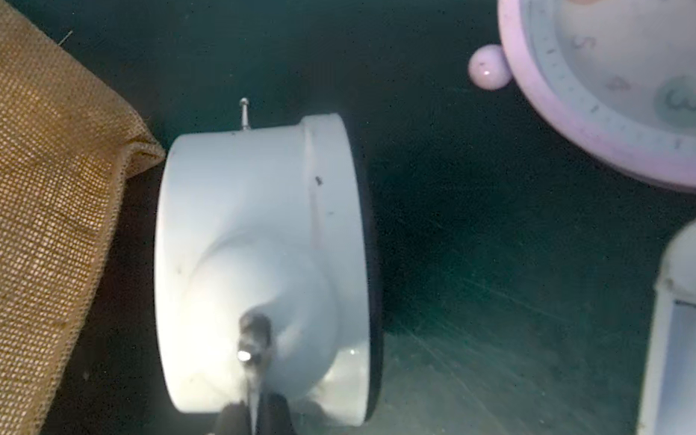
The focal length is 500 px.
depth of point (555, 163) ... 16.0cm
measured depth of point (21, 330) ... 17.9cm
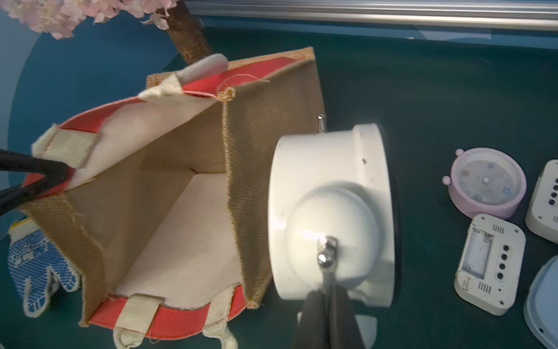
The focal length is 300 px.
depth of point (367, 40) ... 60.6cm
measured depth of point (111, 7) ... 47.9cm
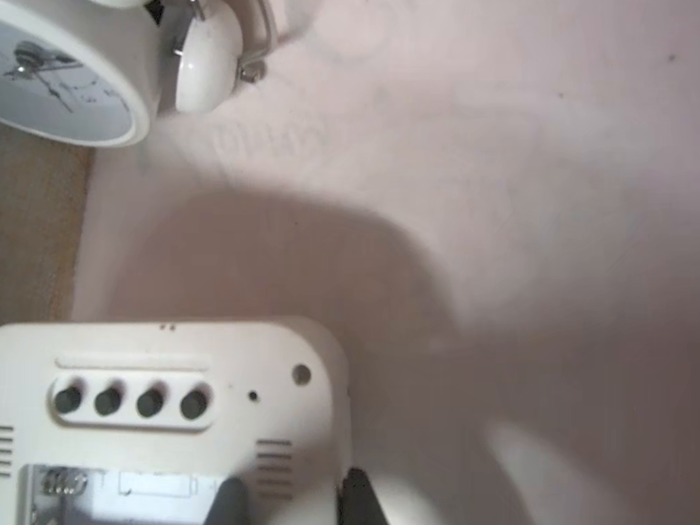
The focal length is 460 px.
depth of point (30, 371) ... 9.2cm
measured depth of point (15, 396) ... 9.1cm
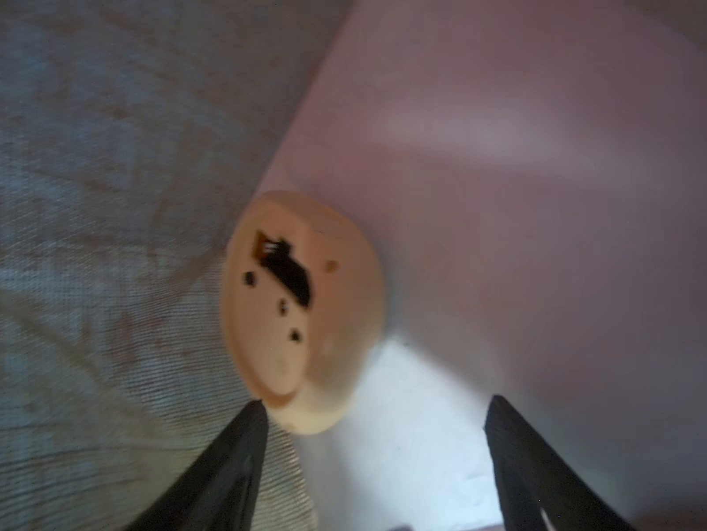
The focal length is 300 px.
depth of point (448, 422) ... 11.4cm
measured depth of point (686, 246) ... 7.1cm
